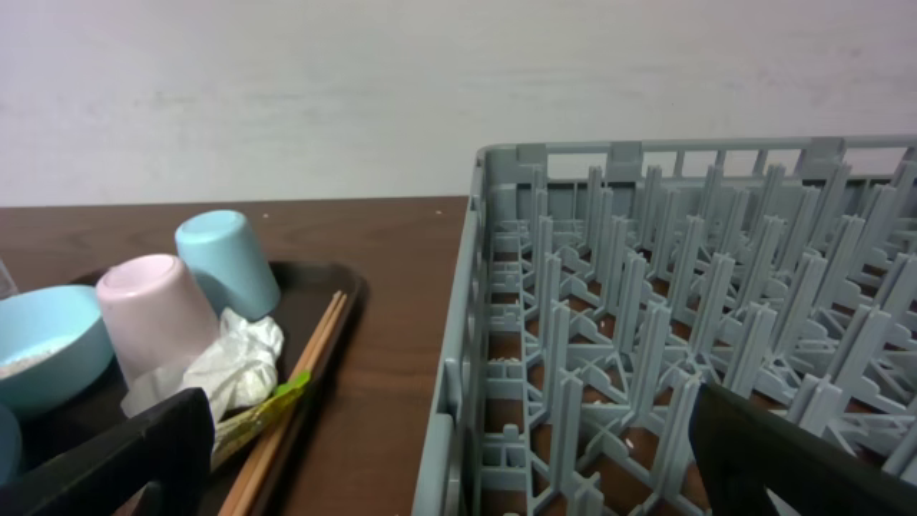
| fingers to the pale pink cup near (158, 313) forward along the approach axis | 7.5 inches |
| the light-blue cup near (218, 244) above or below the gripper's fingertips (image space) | above |
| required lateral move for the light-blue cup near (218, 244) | left |
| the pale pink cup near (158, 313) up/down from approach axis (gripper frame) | down by 3.6 inches |
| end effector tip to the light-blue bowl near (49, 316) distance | 17.2 inches |
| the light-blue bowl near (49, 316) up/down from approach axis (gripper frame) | down by 5.2 inches |
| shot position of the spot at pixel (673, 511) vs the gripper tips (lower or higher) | lower |
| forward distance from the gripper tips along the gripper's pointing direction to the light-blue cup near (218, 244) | 10.4 inches |
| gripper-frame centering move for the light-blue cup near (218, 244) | left by 7.4 inches and down by 2.9 inches |
